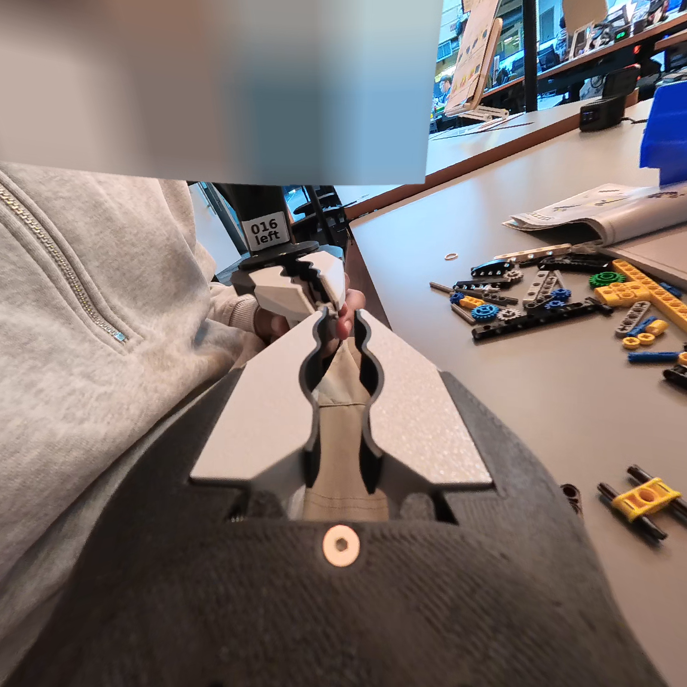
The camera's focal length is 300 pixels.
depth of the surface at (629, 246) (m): 0.256
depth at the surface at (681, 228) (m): 0.254
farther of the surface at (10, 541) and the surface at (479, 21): surface at (479, 21)
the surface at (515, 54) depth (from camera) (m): 4.148
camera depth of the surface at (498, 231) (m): 0.407
